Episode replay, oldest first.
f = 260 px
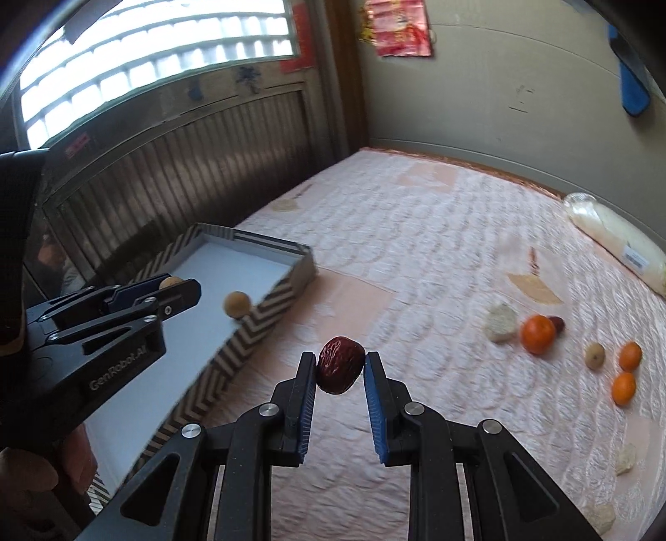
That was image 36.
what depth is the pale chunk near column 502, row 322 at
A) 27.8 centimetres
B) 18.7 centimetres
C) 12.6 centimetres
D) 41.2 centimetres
B
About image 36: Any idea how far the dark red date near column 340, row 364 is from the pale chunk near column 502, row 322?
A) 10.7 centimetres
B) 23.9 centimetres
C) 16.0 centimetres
C
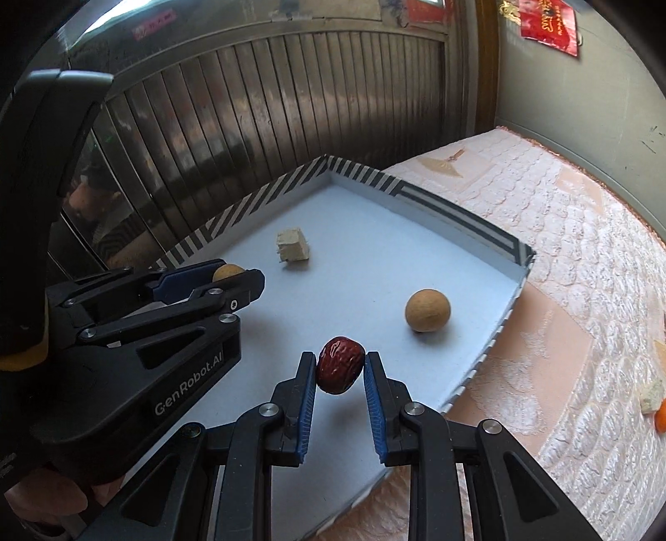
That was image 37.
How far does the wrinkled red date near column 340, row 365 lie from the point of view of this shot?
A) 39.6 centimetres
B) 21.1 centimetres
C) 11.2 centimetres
C
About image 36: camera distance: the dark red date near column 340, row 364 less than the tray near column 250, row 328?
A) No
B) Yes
B
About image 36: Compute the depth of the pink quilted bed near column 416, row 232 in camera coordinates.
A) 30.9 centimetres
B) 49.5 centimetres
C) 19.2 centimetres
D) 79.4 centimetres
A
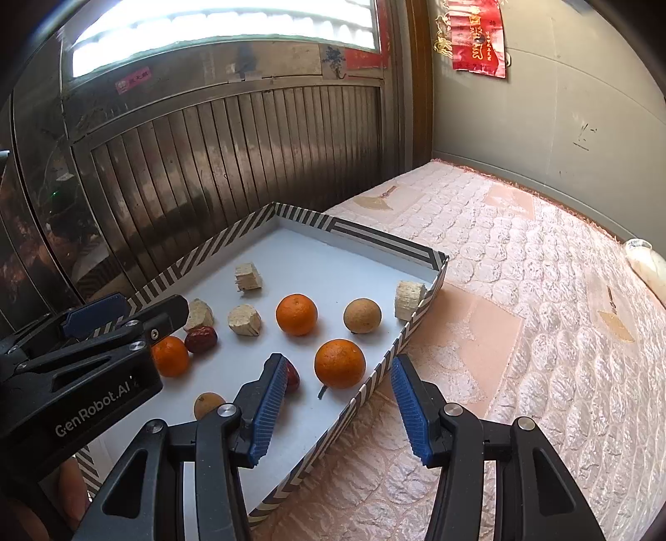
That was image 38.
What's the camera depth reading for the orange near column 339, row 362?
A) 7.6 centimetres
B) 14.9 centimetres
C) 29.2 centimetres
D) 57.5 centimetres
B
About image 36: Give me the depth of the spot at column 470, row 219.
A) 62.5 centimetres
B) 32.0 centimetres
B
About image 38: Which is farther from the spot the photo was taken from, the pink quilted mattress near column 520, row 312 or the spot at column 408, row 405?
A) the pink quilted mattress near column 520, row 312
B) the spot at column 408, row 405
A
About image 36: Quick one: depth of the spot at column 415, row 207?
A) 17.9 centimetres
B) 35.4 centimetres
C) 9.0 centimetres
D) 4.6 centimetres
B
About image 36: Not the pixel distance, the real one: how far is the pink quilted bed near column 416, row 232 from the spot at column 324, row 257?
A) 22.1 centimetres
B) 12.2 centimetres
B
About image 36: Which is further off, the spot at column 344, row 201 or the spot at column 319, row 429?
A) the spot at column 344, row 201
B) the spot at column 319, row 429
A
